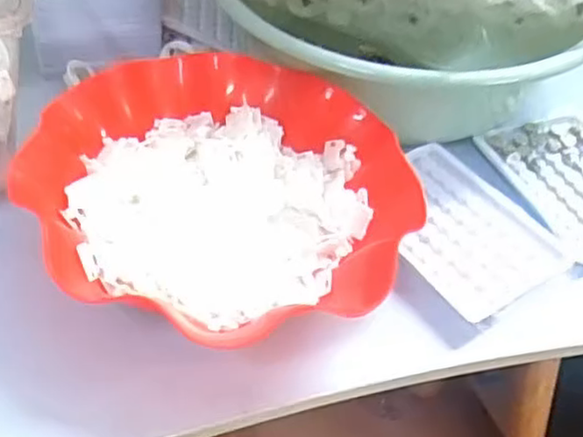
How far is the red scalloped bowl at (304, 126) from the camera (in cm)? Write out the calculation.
Endpoints: (6, 192), (424, 192)
True span ≈ 25.7 cm
Span in pixels = 424 - 6 = 418 px
Focal length ≈ 680 px
Distance = focal length · true span / span in pixels = 680 · 25.7 / 418 = 41.8 cm
